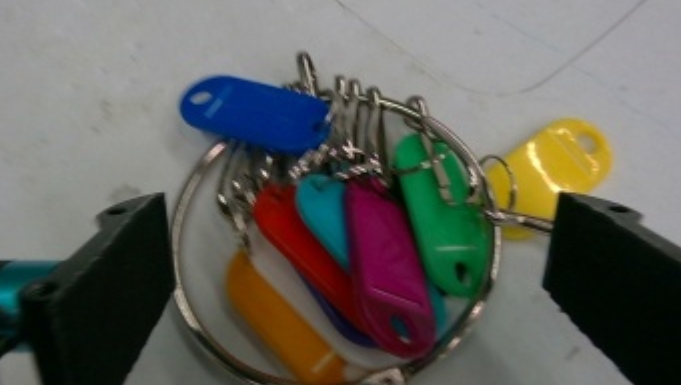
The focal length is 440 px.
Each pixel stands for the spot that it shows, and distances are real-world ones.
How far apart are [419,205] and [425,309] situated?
29 mm

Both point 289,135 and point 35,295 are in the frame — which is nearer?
point 35,295

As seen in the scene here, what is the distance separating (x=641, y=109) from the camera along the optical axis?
0.142 m

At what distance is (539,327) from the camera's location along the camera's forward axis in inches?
4.41

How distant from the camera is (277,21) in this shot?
15.4cm

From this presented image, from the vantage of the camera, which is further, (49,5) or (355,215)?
(49,5)

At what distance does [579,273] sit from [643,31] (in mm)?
115

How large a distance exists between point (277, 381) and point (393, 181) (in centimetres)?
5.8

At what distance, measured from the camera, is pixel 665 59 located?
0.496 feet

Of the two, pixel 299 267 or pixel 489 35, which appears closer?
pixel 299 267

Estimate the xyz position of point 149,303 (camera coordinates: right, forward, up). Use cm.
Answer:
(-3.7, 8.1, -2.1)

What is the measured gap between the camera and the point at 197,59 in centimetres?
14.6

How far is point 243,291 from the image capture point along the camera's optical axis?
10.7 cm

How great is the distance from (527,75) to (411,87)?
0.039 m

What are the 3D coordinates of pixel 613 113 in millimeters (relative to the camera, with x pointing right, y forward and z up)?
(85, 141, 25)

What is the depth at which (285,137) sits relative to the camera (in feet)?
0.380

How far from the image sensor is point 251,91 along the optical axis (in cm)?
12.5
